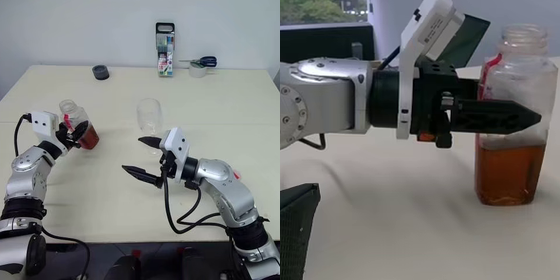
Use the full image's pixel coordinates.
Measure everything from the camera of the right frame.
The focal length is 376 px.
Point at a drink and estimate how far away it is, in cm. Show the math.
Location: (510, 169)
Endpoints: (507, 205), (524, 25)
Size in the image = √((524 - 507)² + (205 - 25)²) = 181 px
Physical size ≈ 16.6 cm
Depth = focal length × physical size / size in the image = 376 × 16.6 / 181 = 34.5 cm
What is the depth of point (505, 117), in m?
0.311
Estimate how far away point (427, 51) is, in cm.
30.5
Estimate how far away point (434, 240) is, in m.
0.330
